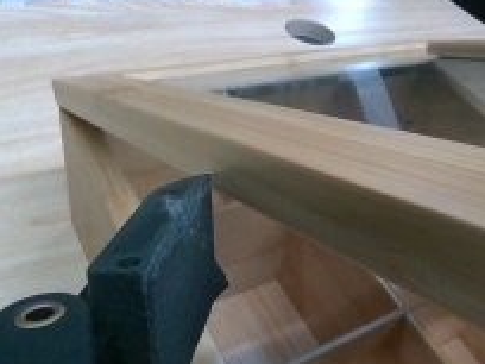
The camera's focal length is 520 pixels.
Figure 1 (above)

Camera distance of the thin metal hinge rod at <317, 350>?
16.4 centimeters
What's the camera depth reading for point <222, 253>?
22.7 centimeters
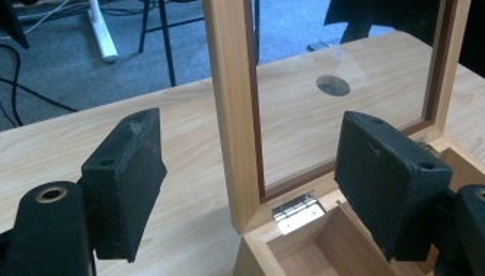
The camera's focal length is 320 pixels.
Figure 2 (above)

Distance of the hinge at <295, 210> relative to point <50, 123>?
30.5 centimeters
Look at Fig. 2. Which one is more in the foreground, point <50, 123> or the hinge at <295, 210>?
the hinge at <295, 210>
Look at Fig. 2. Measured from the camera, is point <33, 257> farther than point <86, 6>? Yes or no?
no
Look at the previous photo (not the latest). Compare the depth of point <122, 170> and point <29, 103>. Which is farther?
point <29, 103>
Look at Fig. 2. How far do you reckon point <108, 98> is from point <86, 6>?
78.9 centimeters
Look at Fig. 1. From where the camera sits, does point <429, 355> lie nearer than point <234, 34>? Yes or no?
yes
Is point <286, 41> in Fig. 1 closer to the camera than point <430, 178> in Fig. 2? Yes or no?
no
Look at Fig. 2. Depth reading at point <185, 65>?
143.6 centimeters
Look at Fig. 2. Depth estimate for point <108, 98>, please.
126.0 centimeters
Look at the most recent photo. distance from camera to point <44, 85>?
127.1 centimeters
